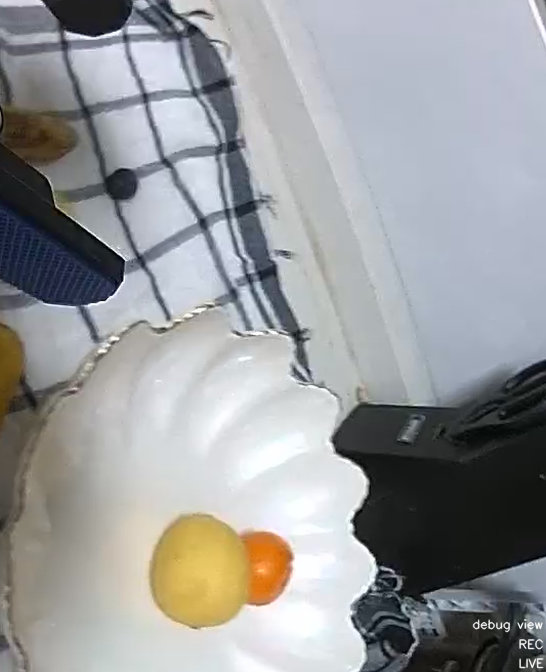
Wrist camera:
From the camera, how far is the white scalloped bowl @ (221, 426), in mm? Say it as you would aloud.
Four hundred one millimetres.
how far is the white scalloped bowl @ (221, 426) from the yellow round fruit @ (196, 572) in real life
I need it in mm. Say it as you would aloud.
One hundred ten millimetres.
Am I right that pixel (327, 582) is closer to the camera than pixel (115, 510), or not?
No.
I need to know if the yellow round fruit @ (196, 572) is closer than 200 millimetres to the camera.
No.
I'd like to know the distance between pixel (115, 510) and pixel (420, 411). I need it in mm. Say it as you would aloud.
Three hundred one millimetres.
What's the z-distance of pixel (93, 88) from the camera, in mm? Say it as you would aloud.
Three hundred eighty-eight millimetres.
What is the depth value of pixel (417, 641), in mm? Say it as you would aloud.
Five hundred twenty-four millimetres.
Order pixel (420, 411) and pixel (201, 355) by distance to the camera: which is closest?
Pixel (201, 355).
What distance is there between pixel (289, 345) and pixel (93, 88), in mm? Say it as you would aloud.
Two hundred seventeen millimetres.
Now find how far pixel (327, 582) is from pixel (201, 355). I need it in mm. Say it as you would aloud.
One hundred eighty-four millimetres.
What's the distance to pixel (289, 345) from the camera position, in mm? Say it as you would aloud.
Three hundred seventy-nine millimetres.
